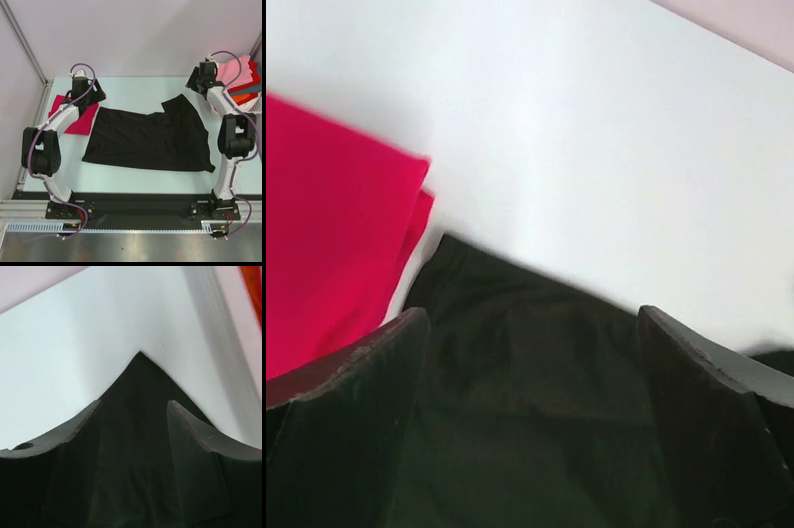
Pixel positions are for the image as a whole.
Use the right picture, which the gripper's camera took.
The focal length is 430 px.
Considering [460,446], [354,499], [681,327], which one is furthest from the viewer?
[460,446]

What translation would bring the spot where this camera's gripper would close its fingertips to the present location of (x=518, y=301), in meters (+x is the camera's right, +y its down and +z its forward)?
(-0.008, 0.006, 0.144)

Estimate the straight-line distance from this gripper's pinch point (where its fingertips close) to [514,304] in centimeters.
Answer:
14.4

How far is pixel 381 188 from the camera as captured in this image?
0.820 feet

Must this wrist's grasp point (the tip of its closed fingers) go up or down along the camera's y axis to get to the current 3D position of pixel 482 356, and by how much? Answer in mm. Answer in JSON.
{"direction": "down", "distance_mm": 42}

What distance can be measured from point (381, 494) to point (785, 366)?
1.264 feet

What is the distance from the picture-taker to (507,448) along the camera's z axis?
0.282m

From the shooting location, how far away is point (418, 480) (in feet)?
0.859

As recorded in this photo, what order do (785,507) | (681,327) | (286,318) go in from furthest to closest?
(286,318) > (681,327) > (785,507)

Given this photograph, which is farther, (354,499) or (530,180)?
(530,180)

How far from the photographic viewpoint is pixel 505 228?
0.296 metres

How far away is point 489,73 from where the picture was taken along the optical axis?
0.301 m

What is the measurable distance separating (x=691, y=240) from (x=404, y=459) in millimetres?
270

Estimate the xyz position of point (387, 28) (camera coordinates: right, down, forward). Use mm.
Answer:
(-92, -152, 278)

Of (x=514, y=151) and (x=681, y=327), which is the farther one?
(x=514, y=151)

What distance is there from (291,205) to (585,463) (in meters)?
0.250

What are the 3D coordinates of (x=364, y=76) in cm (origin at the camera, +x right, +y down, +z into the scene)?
(-10.4, -11.8, 27.0)

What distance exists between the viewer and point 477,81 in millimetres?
297

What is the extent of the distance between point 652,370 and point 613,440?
0.657 feet

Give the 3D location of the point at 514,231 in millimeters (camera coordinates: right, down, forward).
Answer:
(-10, -22, 298)

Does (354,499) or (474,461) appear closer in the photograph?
(354,499)

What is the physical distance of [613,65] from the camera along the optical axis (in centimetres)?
34.2

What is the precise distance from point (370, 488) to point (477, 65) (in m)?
0.275

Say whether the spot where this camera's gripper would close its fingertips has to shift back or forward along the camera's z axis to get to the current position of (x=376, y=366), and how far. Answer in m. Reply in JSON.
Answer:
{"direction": "back", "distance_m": 0.047}

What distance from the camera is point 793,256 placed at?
15.81 inches

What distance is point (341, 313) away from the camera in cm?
23.7
